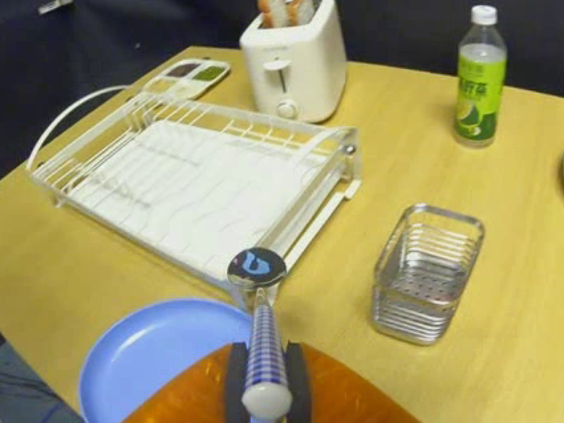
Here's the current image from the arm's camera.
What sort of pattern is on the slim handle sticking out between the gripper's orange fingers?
Blue and white checks
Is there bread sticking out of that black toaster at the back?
The toaster is white, not black, and there does seem to be bread sticking out of it.
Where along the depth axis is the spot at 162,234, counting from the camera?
Roughly 50.4 cm.
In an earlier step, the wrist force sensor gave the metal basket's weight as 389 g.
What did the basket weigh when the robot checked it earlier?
389 g
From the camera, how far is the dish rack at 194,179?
56.7 cm from the camera.
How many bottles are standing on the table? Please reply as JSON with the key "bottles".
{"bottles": 1}
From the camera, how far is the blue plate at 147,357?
Somewhere near 38.2 cm.
